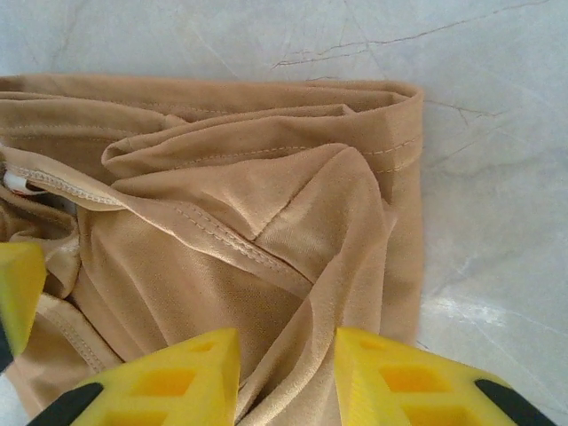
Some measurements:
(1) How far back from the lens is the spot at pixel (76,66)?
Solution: Maybe 15.0 centimeters.
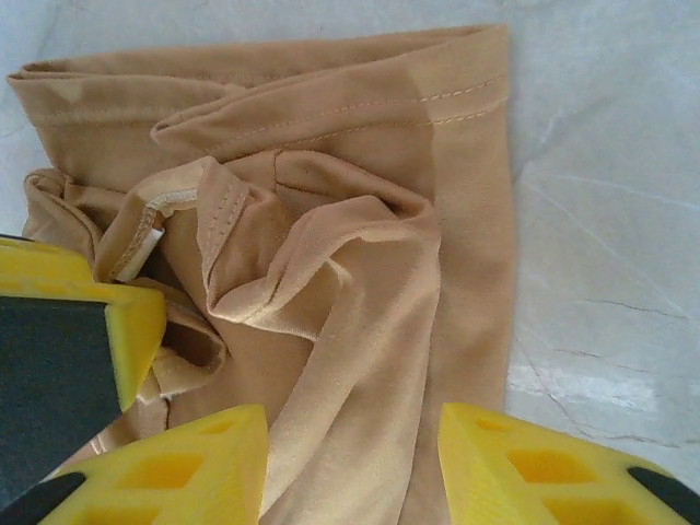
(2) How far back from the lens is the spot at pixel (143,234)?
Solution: Maybe 15.5 centimeters.
